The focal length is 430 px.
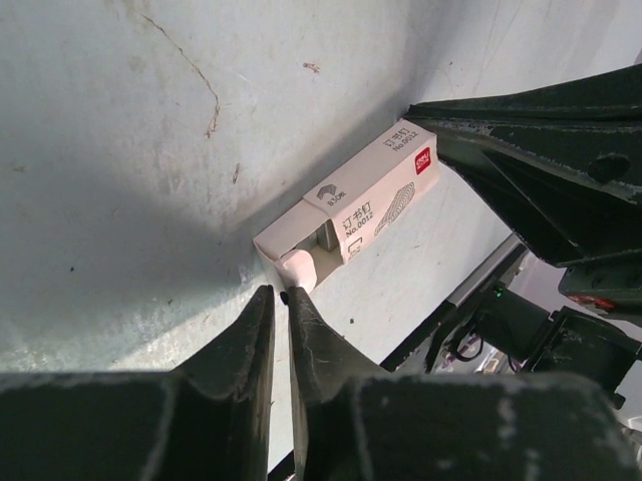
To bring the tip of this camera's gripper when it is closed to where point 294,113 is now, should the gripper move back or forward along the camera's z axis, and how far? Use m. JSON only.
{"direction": "back", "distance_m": 0.022}

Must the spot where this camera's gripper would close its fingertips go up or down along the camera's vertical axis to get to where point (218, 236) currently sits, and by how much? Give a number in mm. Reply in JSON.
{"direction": "up", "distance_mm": 19}

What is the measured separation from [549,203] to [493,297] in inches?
13.73

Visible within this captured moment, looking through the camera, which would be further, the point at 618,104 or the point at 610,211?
the point at 610,211

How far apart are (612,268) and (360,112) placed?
0.095 metres

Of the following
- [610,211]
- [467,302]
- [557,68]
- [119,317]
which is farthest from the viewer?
[467,302]

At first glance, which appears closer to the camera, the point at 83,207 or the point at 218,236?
the point at 83,207

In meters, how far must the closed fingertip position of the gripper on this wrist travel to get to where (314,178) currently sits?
0.042

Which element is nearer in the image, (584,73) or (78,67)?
(78,67)

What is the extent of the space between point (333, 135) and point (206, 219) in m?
0.055

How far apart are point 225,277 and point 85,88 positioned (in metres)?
0.074

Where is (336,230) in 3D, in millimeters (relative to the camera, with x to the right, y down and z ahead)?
(5, -3, 145)

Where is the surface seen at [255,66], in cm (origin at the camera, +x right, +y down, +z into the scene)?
(-1.7, -4.4, 10.8)

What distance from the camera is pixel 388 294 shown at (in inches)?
10.61

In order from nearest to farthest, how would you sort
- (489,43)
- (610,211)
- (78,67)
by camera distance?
(78,67) → (610,211) → (489,43)

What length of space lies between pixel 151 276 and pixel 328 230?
0.060m

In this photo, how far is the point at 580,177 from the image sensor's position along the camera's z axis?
0.122 meters

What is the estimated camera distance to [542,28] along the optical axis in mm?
249

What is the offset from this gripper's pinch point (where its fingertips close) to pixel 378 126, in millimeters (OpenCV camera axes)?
(36, -62, 18)

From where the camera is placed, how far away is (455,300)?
432 mm

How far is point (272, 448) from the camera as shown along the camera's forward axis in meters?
0.248

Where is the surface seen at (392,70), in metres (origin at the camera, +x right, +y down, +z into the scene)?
(0.025, -0.060, 0.155)

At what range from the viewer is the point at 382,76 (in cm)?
15.3

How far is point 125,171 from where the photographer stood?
93 mm

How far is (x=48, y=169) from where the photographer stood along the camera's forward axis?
0.080 m

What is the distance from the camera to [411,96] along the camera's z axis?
0.574ft
